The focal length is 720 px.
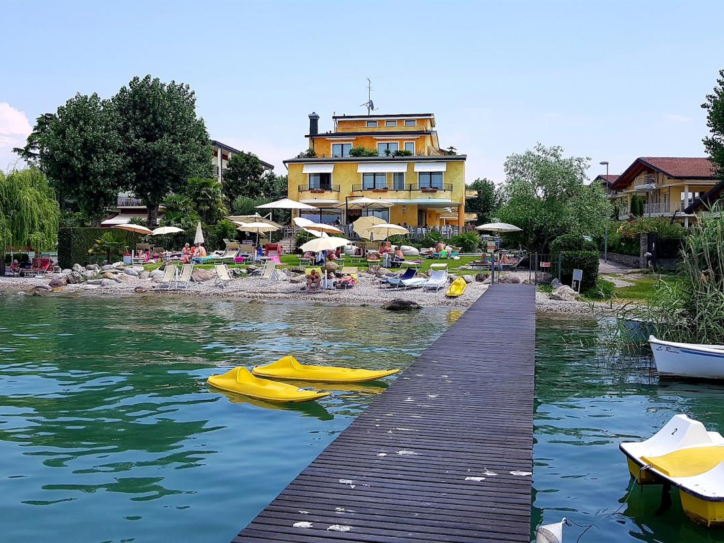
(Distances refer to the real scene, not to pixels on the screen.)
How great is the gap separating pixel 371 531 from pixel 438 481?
4.05 ft

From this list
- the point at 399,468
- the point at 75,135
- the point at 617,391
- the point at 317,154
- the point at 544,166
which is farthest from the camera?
the point at 317,154

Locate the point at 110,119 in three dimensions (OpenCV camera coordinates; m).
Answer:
(-16.41, -9.91, 46.98)

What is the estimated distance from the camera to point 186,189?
51.5 meters

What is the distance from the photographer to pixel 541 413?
10.9 metres

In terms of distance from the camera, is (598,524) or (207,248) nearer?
(598,524)

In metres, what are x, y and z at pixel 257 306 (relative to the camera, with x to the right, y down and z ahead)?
(-3.62, 1.21, 24.98)

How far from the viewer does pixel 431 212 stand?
58.3 meters

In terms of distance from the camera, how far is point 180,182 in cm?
5032

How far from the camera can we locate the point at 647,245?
35.8 meters

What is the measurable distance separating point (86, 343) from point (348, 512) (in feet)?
42.1

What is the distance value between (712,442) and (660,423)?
3031 mm

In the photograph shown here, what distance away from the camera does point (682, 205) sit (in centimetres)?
5461

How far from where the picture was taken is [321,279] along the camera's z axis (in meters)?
28.0

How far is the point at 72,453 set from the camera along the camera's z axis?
865cm

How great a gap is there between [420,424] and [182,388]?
546 centimetres

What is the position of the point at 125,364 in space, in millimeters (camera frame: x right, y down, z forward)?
(-4704, 1845, 14323)

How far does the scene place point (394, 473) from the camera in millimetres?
6603

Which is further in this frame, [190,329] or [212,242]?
[212,242]

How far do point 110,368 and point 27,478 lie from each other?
616cm

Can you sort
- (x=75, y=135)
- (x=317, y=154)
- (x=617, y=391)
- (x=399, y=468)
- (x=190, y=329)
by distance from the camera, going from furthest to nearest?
(x=317, y=154) > (x=75, y=135) > (x=190, y=329) > (x=617, y=391) > (x=399, y=468)

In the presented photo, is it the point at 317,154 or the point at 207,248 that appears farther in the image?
the point at 317,154

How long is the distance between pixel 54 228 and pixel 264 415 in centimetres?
2838
